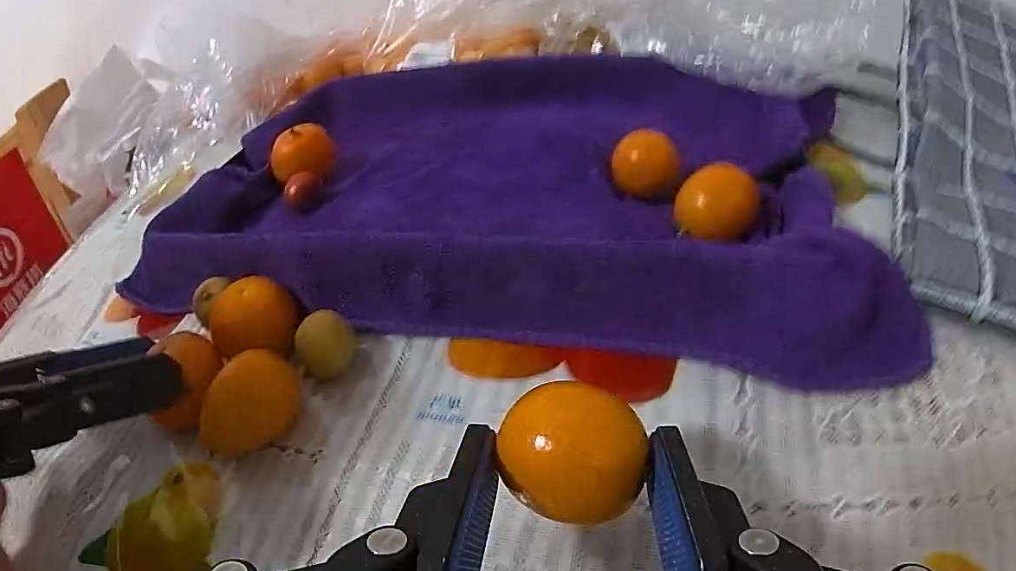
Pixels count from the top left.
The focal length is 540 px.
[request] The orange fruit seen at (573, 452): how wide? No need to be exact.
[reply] I'd put it at 3 cm.
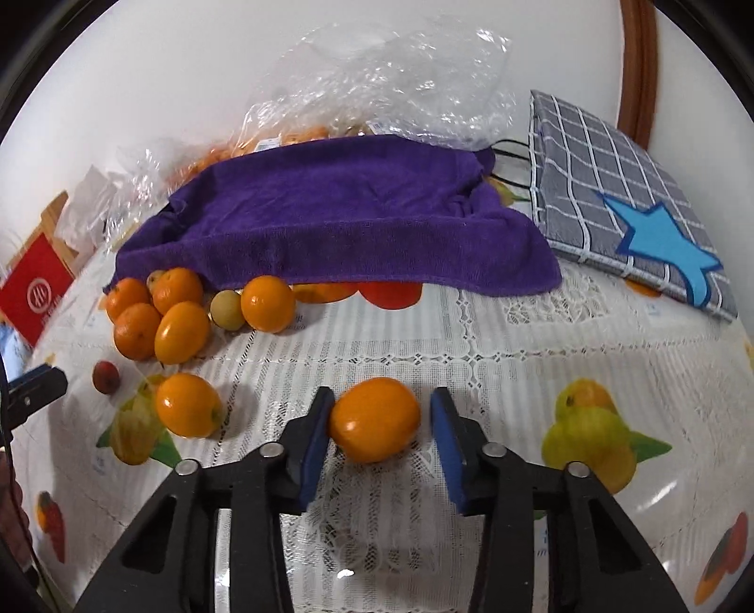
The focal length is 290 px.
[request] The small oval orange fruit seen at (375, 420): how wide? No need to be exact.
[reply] I'd put it at 3 cm.
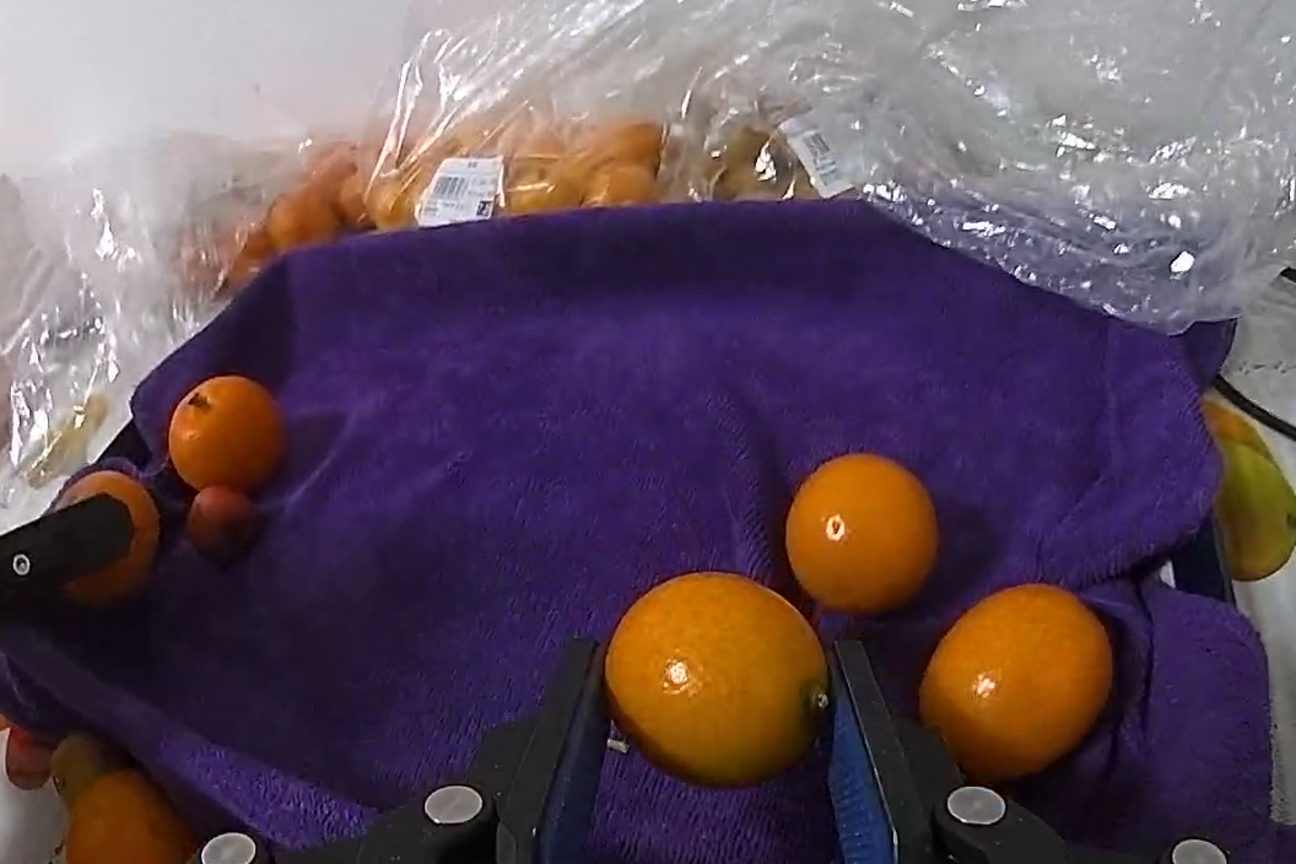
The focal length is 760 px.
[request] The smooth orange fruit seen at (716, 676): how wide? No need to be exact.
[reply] I'd put it at 3 cm.
